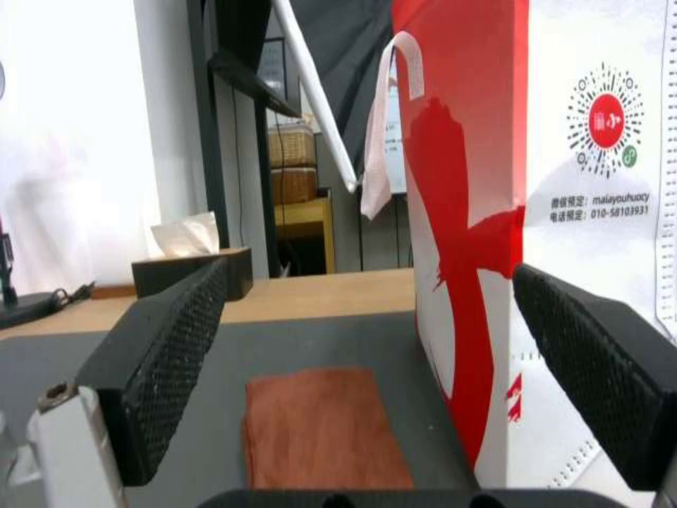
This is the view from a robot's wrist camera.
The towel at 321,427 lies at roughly 271 millimeters from the camera.
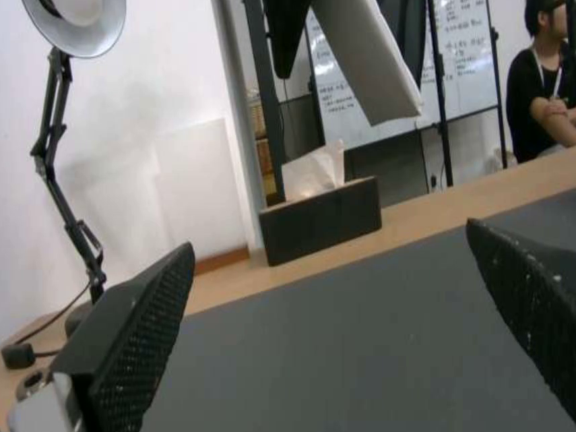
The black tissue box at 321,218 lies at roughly 635 millimeters from the camera.
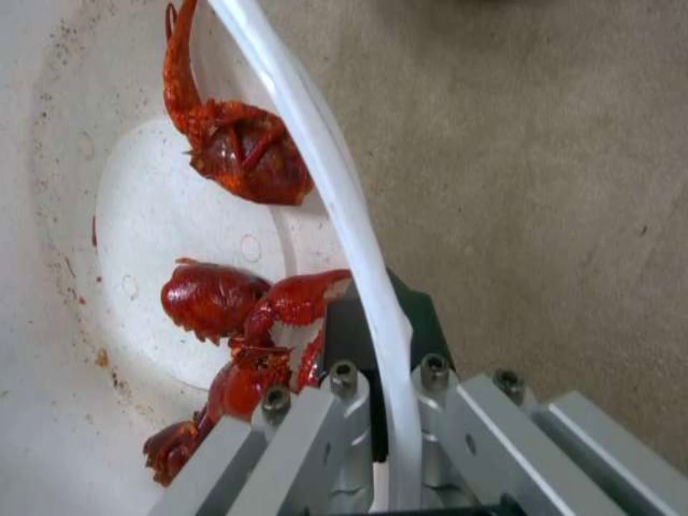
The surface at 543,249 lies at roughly 662 millimeters from the camera.
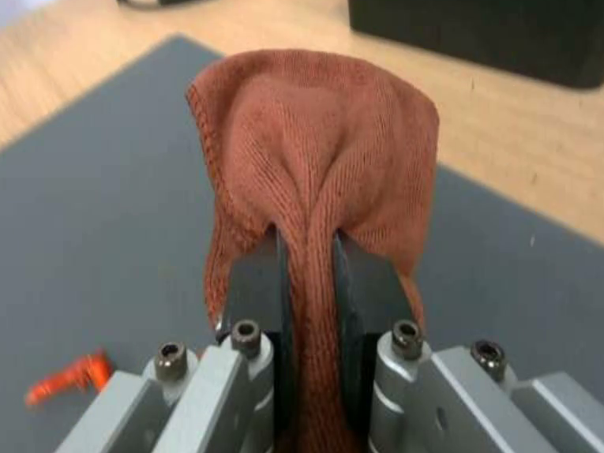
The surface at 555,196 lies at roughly 261 millimeters from the camera.
